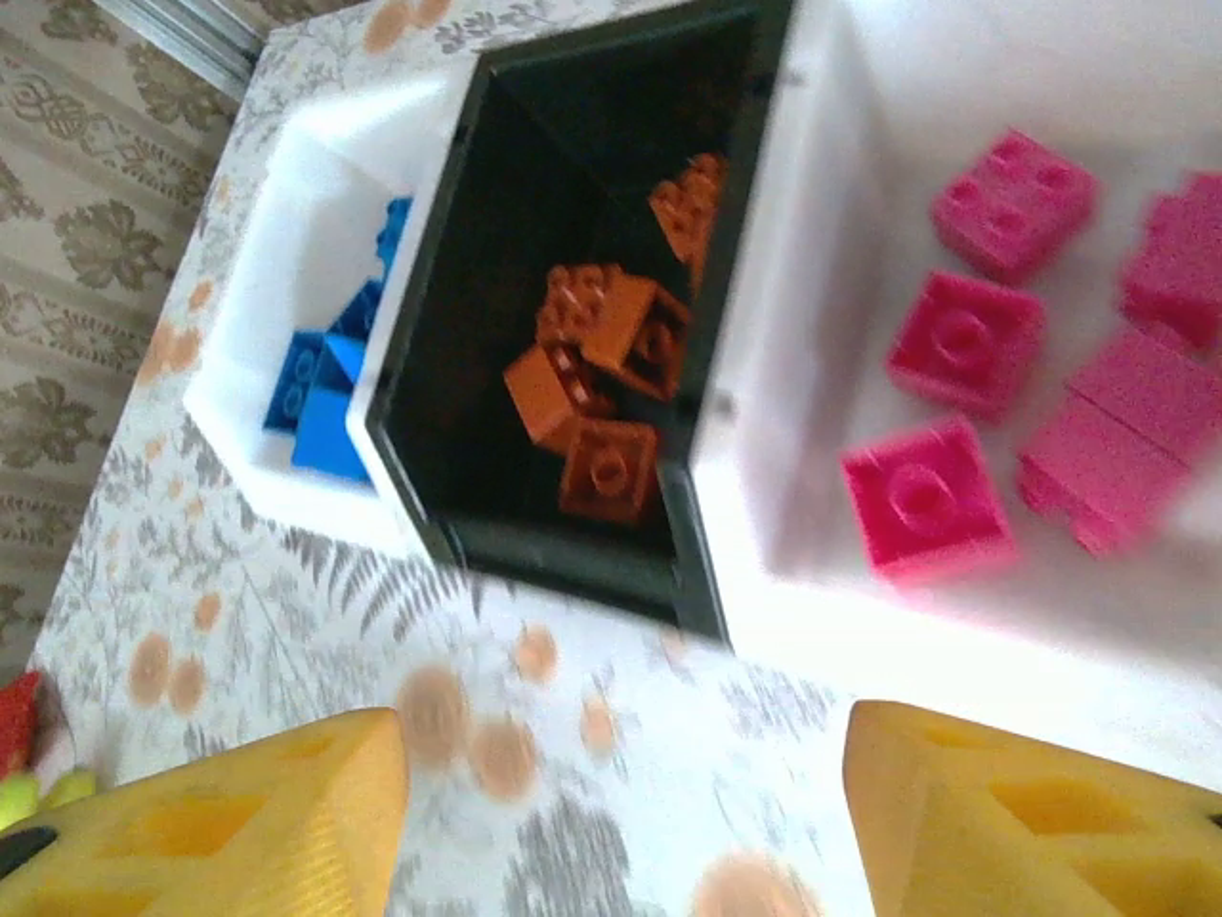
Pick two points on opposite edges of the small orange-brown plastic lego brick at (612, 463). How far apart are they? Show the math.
Actual size ~ 3.3 cm
Endpoints: (603, 518), (620, 422)
Size in pixels = sqrt((620 - 603)**2 + (518 - 422)**2) = 97 px
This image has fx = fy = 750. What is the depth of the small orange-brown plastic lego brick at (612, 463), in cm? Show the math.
Depth = focal length * actual size / size in pixels = 750 * 3.3 / 97 = 25.5 cm
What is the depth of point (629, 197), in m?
0.309
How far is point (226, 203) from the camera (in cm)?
50.8
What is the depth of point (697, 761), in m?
0.237
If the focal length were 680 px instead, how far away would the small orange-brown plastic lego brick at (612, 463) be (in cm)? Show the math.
Depth = focal length * actual size / size in pixels = 680 * 3.3 / 97 = 23.1 cm
